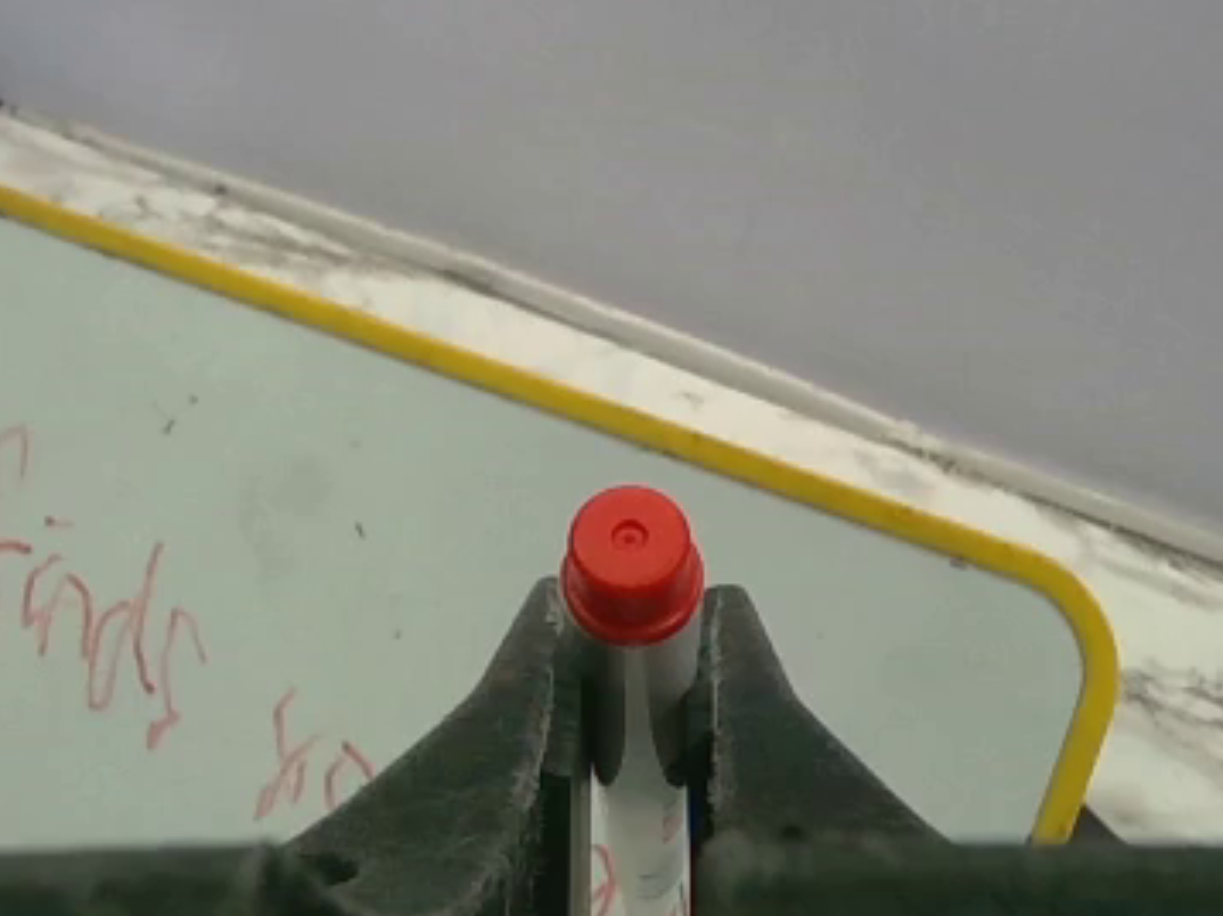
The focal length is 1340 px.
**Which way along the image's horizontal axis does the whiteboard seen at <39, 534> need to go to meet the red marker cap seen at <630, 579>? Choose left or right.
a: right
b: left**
a

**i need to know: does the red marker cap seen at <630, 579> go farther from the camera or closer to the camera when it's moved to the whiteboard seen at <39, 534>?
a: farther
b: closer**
a

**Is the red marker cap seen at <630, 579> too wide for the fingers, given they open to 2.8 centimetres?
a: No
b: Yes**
a

